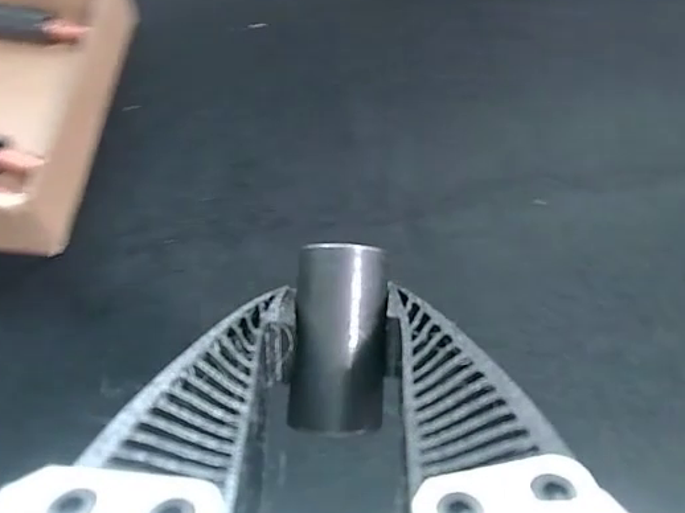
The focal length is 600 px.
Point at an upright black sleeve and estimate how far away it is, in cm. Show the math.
Position in the image: (340, 353)
Endpoints: (334, 433), (346, 243)
Size in pixels = √((346 - 334)² + (433 - 243)²) = 190 px
Actual size ≈ 3.8 cm
Distance = focal length · actual size / size in pixels = 600 · 3.8 / 190 = 12.0 cm
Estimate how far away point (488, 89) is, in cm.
34.3
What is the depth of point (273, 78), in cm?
33.8
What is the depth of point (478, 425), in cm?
9.0
